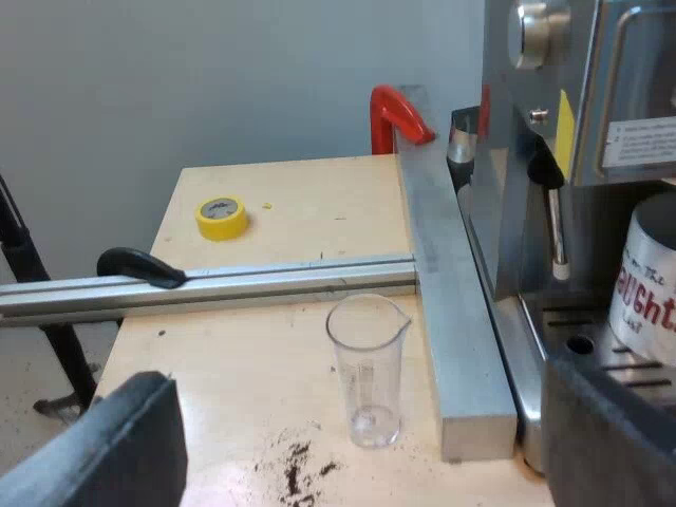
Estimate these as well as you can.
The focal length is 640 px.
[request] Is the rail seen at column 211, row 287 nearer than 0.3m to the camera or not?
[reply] No.
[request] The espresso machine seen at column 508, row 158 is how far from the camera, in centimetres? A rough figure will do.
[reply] The depth is 45cm.
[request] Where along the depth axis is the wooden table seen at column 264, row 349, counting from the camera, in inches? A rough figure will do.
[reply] 22in from the camera.
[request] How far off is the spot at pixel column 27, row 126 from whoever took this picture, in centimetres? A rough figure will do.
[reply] Estimated at 92cm.
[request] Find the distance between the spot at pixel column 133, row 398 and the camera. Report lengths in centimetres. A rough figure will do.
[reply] About 10cm from the camera.
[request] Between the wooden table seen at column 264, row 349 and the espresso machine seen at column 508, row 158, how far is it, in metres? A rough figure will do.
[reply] Somewhere around 0.26m.
